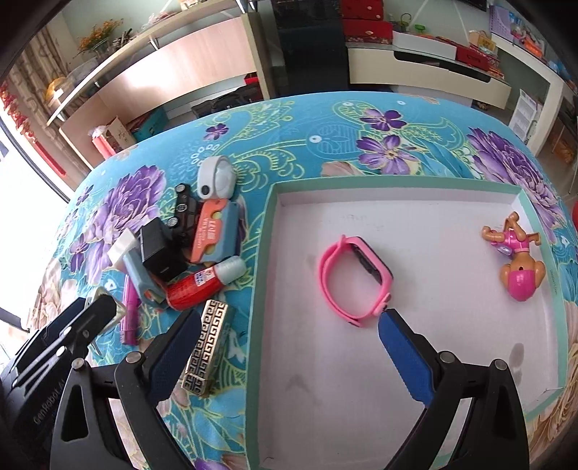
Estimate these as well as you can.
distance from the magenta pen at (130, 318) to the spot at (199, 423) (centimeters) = 12.2
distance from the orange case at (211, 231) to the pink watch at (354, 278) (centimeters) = 13.1
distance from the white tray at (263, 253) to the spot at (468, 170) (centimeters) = 26.3
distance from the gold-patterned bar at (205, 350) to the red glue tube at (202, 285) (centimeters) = 5.4
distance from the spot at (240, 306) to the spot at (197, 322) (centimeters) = 7.3
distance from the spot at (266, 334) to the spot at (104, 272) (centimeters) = 24.4
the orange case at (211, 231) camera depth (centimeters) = 19.5
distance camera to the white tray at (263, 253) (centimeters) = 16.6
